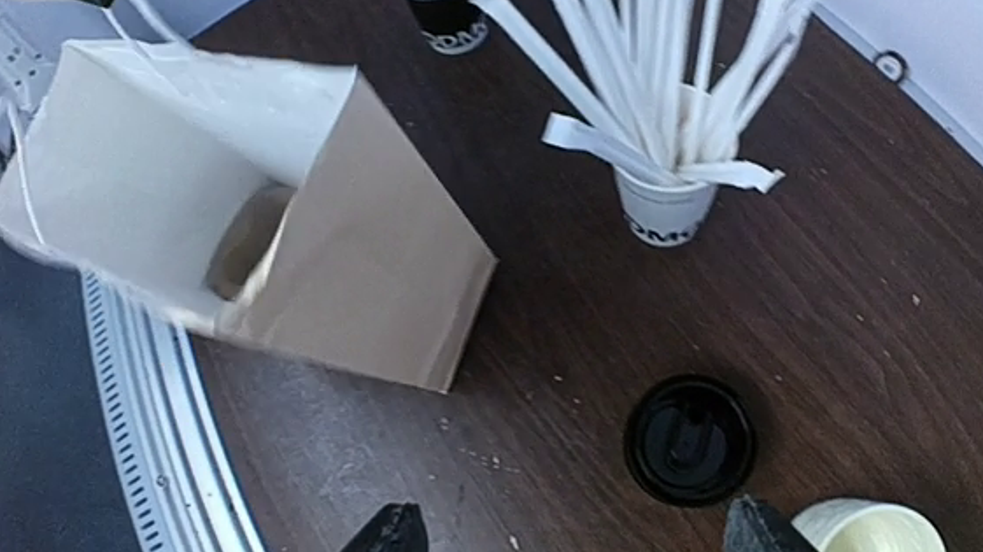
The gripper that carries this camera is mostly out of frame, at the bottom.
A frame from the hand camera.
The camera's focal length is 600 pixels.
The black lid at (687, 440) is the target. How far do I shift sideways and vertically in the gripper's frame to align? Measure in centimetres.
8 cm right; 20 cm down.
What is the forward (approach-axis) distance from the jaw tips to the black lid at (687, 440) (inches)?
9 in.
